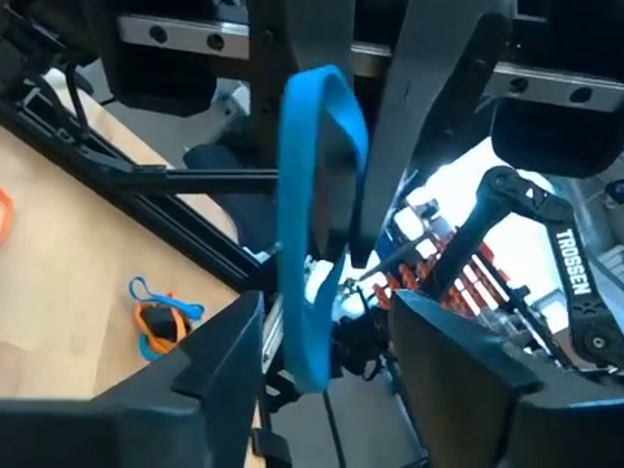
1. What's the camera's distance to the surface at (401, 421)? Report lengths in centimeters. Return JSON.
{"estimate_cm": 306.2}
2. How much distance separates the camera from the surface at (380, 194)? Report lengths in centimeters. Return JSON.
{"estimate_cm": 9.5}
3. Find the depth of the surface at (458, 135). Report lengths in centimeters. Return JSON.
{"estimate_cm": 14.0}
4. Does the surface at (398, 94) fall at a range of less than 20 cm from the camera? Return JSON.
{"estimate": true}
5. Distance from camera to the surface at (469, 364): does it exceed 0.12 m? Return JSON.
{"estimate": false}
